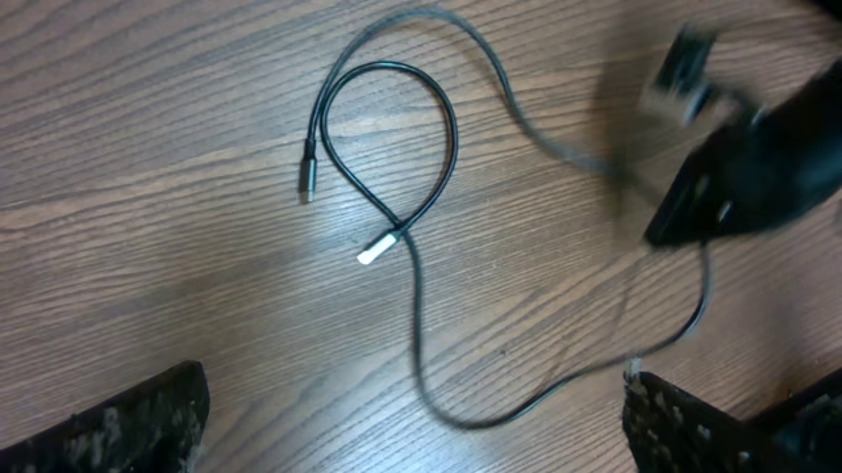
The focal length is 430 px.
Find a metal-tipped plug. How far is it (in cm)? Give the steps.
Location: (387, 241)
Edges: (359, 261), (395, 233)
Span in pixels = √((395 − 359)² + (261 − 233)²) = 46 px
Physical span ≈ 3.2 cm
Distance = focal length × physical span / span in pixels = 430 × 3.2 / 46 = 29.9 cm
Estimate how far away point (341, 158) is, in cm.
29.5
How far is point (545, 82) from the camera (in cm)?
33.6
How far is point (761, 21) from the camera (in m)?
0.396
